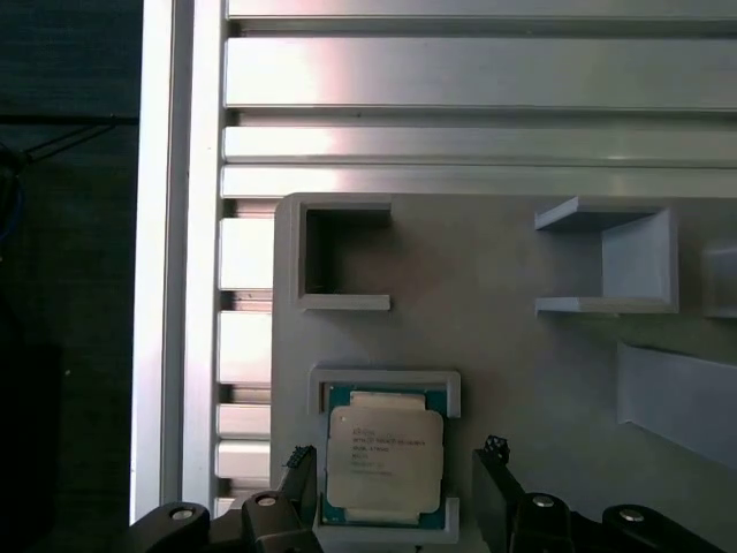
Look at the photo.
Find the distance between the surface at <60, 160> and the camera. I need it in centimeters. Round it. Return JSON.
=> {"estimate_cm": 107}
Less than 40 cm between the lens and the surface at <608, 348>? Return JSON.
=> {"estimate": true}
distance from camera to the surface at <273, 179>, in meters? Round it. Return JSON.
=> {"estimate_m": 0.20}
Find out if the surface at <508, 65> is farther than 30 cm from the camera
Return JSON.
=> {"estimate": false}
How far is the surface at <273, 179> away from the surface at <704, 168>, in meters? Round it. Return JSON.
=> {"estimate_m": 0.18}
